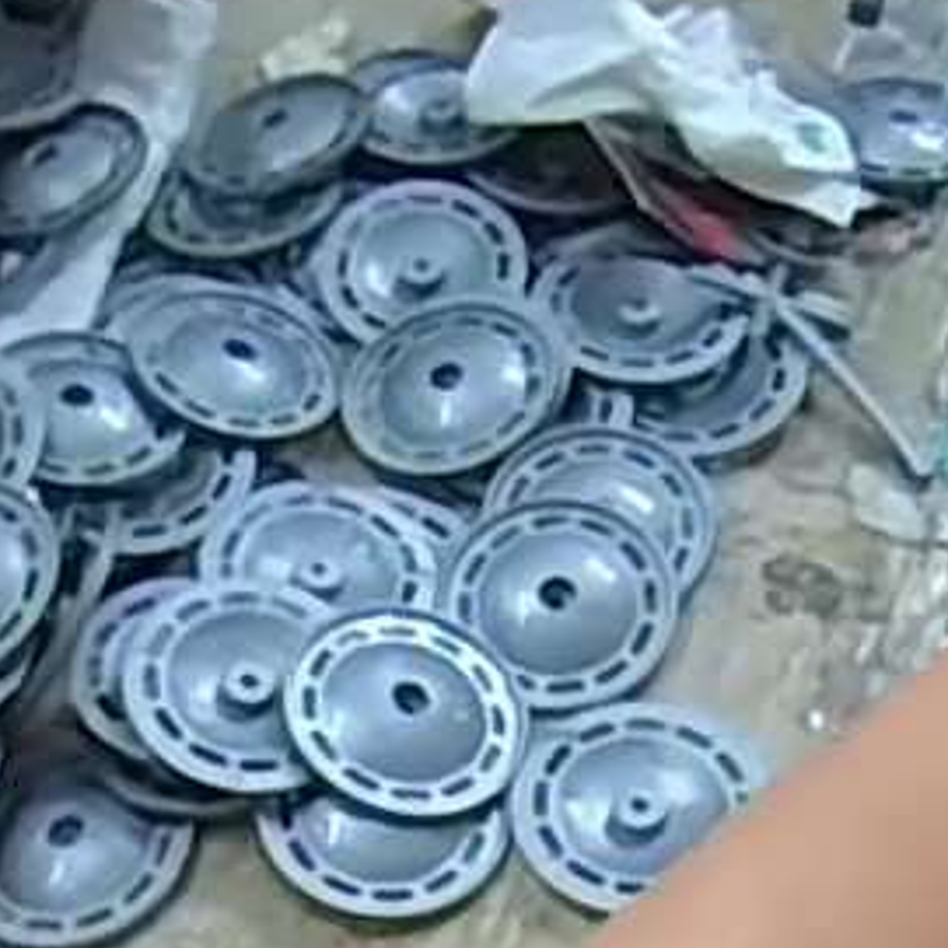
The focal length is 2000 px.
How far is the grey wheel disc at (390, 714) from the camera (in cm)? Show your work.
Endpoints: (284, 714), (527, 714)
True size ≈ 5.6 cm
Size in the image = 527 − 284 = 243 px
Distance from the camera = focal length × true size / size in the image = 2000 × 5.6 / 243 = 46.1 cm
